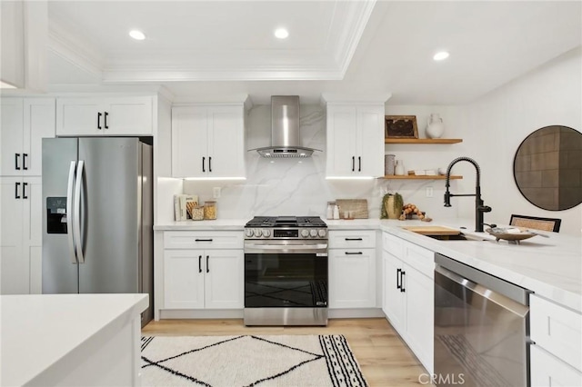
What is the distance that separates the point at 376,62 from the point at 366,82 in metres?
0.42

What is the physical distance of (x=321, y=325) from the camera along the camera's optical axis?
2.84 metres

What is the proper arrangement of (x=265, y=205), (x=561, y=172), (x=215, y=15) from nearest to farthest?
1. (x=215, y=15)
2. (x=561, y=172)
3. (x=265, y=205)

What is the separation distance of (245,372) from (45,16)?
223 centimetres

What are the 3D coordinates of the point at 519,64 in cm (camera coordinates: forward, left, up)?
(254, -196, 111)

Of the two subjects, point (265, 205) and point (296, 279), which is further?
point (265, 205)

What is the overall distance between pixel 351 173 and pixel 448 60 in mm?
1375

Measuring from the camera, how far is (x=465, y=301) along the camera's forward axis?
1.50 metres

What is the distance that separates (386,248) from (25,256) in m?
3.50

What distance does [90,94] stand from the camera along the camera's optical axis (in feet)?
9.62

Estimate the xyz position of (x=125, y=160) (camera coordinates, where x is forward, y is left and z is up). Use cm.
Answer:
(269, 150, 30)

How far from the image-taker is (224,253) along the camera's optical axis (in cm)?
294

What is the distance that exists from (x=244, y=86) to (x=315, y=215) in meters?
1.67

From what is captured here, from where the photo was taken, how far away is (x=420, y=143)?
358 cm

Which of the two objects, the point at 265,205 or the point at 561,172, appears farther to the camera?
the point at 265,205

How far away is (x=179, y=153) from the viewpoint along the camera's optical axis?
3.28m

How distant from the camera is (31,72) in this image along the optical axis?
558 mm

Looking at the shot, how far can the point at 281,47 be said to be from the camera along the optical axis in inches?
100

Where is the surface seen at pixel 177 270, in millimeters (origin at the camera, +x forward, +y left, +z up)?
(2939, 1124, -763)

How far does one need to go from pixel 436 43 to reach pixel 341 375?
8.15ft

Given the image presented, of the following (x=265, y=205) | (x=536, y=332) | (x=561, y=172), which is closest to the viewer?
(x=536, y=332)

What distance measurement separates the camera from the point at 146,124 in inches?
116

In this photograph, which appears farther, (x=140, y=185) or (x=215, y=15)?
(x=140, y=185)
